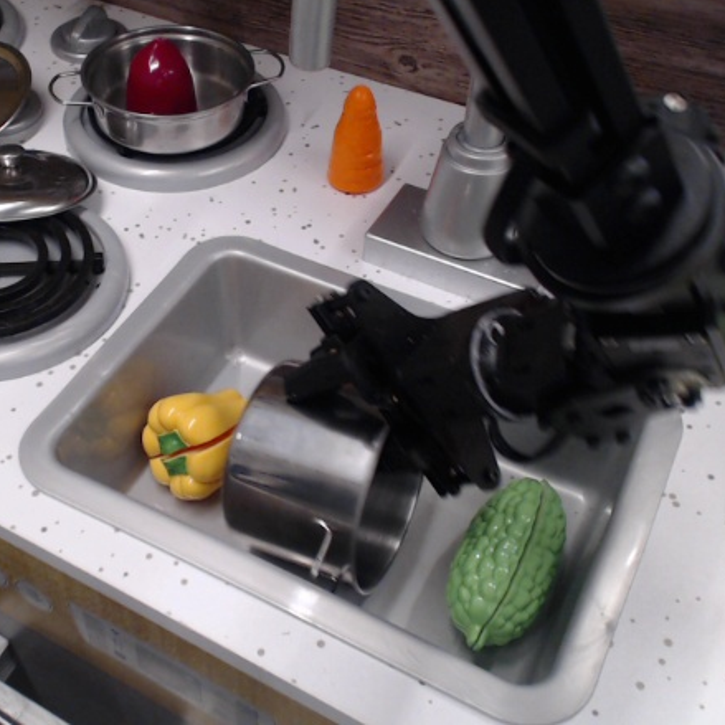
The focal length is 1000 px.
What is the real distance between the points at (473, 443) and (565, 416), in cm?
7.1
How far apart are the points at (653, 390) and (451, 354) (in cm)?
8.1
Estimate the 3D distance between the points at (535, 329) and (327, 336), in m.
0.094
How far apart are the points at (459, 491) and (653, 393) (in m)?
0.129
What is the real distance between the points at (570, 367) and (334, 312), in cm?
10.5
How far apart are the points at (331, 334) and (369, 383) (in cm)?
2.6
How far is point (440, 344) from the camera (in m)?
0.384
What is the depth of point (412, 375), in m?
0.379
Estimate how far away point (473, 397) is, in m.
0.365
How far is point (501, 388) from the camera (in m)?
0.346
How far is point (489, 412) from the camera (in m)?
0.352
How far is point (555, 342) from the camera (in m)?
0.331
